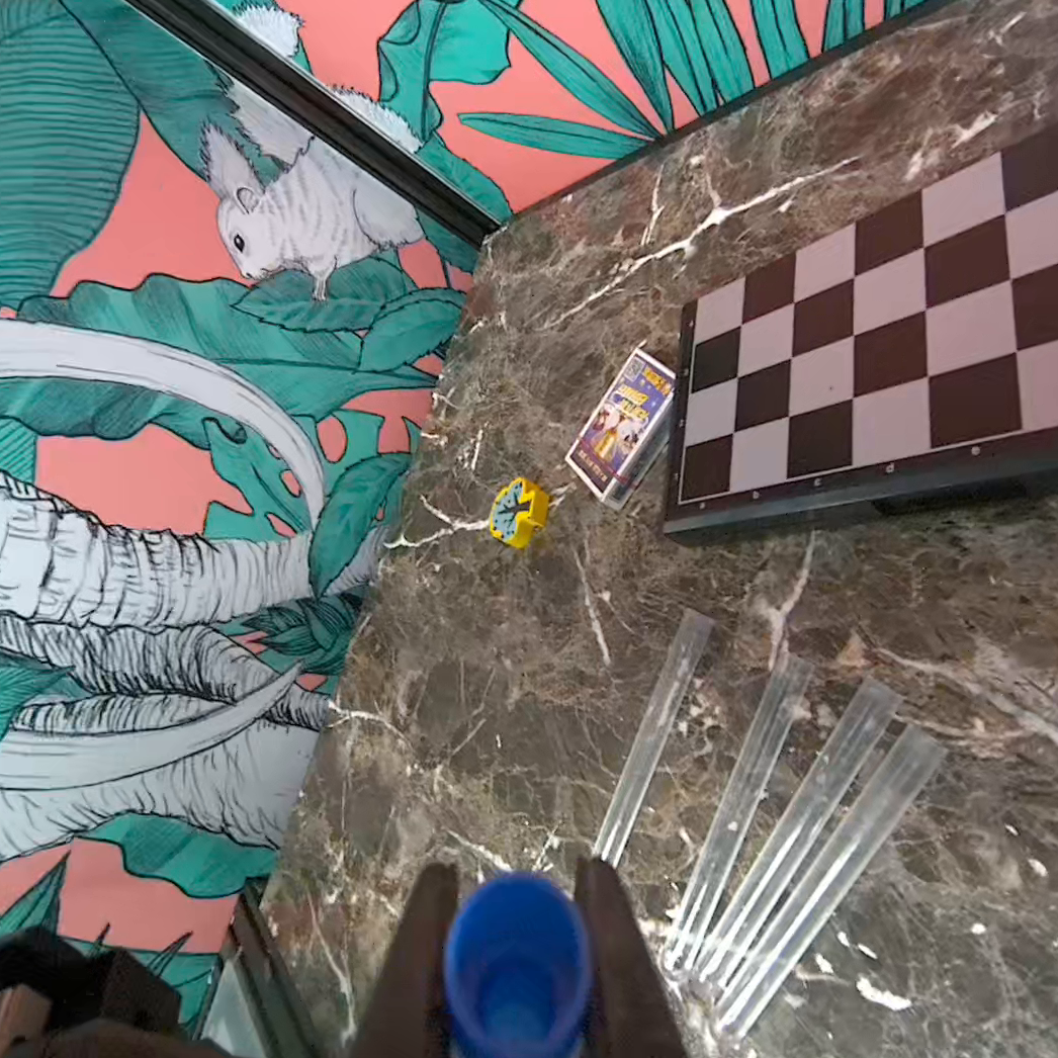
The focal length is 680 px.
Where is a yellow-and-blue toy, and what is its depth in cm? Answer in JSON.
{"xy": [522, 505], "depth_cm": 52.2}
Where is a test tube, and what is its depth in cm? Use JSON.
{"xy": [893, 787], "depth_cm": 27.0}
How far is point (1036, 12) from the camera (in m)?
0.337
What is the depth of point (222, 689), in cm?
68.6
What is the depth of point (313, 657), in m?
0.739
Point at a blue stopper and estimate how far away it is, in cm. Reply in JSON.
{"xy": [515, 947], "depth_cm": 7.7}
